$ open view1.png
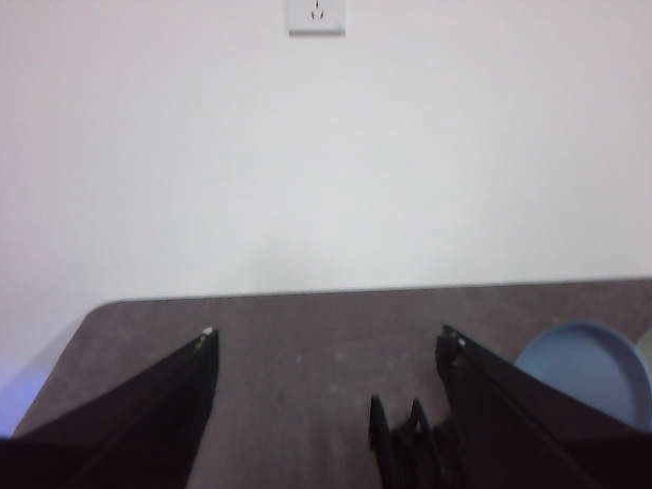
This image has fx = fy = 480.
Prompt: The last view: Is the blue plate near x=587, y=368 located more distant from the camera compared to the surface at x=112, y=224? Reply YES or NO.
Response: NO

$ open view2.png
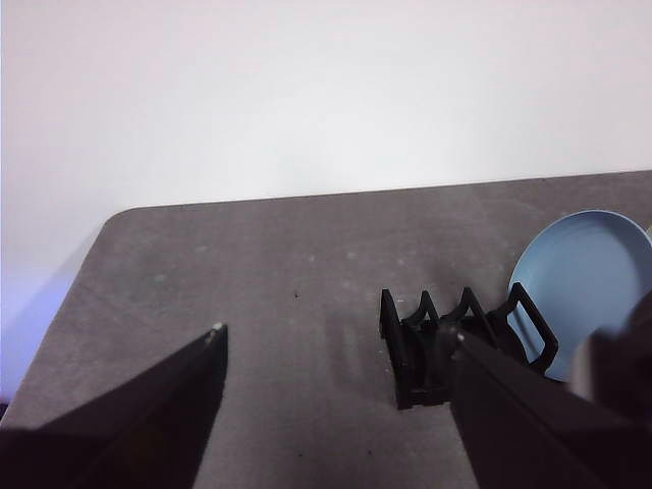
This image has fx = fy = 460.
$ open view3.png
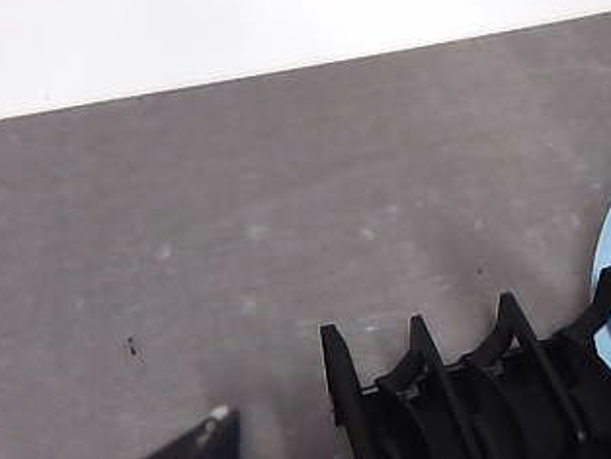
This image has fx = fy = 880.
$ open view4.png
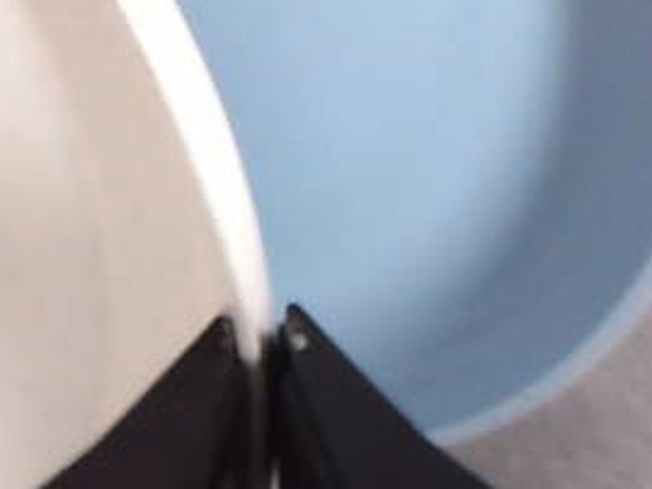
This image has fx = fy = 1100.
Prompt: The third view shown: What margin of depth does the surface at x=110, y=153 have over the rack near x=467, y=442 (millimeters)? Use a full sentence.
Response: The surface at x=110, y=153 is farther from the camera than the rack near x=467, y=442 by 328 mm.

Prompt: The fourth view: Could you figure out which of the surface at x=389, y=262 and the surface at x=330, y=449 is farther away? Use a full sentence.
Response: Comparing how far the surface at x=389, y=262 and the surface at x=330, y=449 are from the camera, the farther is the surface at x=389, y=262.

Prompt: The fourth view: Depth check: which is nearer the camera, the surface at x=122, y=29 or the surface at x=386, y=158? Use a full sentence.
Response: Of the surface at x=122, y=29 and the surface at x=386, y=158, the one in front from the camera's view is the surface at x=122, y=29.

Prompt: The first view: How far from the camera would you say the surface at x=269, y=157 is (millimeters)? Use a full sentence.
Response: The photo places the surface at x=269, y=157 at a depth of 835 mm.

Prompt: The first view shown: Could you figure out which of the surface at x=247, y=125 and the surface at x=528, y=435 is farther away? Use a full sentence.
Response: Between the surface at x=247, y=125 and the surface at x=528, y=435, the greater distance from the camera belongs to the surface at x=247, y=125.

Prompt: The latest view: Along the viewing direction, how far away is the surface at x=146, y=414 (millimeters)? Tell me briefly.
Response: The camera depth at the surface at x=146, y=414 is 103 mm.

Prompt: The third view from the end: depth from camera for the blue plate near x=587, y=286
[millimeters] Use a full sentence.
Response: The blue plate near x=587, y=286 appears at a camera distance of 553 mm.

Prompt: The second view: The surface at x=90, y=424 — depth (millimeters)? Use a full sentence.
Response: The distance between the lens and the surface at x=90, y=424 is 79 mm.

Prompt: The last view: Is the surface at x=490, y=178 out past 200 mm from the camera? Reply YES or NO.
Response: YES

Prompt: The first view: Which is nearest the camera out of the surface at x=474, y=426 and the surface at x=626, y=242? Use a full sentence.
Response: Between the surface at x=474, y=426 and the surface at x=626, y=242, the one more in the foreground is the surface at x=474, y=426.

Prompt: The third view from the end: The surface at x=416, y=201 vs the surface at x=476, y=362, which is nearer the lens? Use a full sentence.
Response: Between the surface at x=476, y=362 and the surface at x=416, y=201, the nearer to the camera turns out to be the surface at x=476, y=362.

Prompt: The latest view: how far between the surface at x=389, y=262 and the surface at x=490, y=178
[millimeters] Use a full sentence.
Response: The actual distance between the surface at x=389, y=262 and the surface at x=490, y=178 is close to 35 mm.

